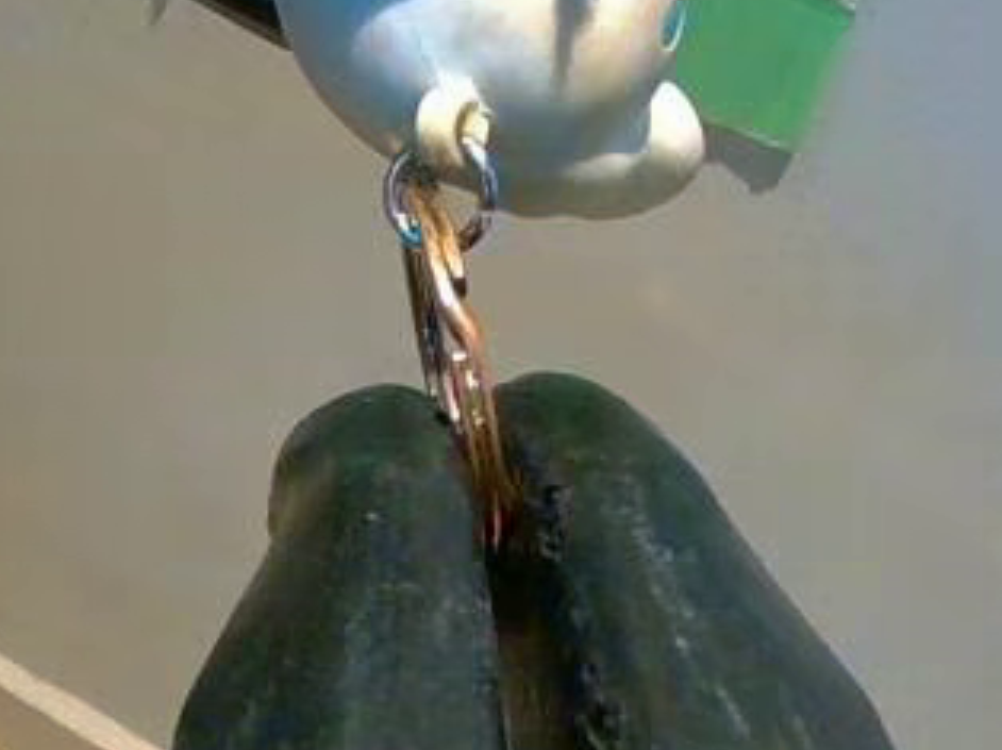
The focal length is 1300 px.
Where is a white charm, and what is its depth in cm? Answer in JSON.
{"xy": [429, 27], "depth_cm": 9.0}
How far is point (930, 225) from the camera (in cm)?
41.4
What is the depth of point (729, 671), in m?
0.062
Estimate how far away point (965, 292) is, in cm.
42.0
